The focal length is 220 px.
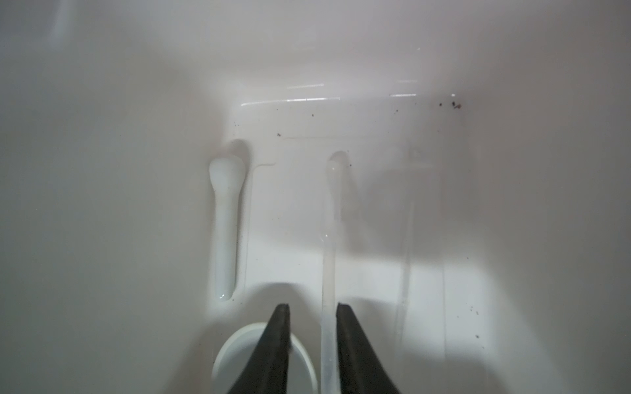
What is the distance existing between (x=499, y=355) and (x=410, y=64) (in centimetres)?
17.0

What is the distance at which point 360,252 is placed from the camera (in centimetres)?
15.2

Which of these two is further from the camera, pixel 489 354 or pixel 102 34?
pixel 489 354

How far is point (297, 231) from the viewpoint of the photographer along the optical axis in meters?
0.16

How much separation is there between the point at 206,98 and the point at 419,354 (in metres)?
0.21

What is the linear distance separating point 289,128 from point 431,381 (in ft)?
0.61

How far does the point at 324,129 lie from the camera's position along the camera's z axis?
0.17 metres

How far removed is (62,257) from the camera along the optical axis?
85mm

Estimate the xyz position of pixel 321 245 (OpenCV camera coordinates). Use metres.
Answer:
(0.006, 0.036, 0.157)

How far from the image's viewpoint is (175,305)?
0.14 metres

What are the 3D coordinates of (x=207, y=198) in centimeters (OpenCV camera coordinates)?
(-8.1, 0.5, 16.8)

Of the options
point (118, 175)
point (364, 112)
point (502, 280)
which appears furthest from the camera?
point (364, 112)

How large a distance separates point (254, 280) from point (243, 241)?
2.9cm

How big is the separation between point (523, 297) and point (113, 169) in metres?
0.21

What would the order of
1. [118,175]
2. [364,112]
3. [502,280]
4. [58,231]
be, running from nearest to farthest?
[58,231], [118,175], [502,280], [364,112]

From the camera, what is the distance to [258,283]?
0.16m

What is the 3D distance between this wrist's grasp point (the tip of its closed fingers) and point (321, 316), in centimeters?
6.5

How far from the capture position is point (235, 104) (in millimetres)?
183

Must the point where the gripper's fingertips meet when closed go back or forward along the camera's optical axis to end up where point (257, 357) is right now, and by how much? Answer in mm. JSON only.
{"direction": "back", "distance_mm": 29}

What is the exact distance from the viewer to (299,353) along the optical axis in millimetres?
136

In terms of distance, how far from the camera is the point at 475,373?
13.3 centimetres

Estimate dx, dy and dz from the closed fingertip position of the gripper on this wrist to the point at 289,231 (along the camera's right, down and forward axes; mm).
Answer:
(-17, -23, 69)

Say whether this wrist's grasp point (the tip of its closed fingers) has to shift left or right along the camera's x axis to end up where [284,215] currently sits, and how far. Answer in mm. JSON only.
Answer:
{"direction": "left", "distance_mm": 21}

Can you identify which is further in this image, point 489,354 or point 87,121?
point 489,354

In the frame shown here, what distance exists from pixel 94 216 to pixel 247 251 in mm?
91

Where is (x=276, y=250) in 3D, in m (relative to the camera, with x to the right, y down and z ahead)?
(-0.027, 0.041, 0.163)
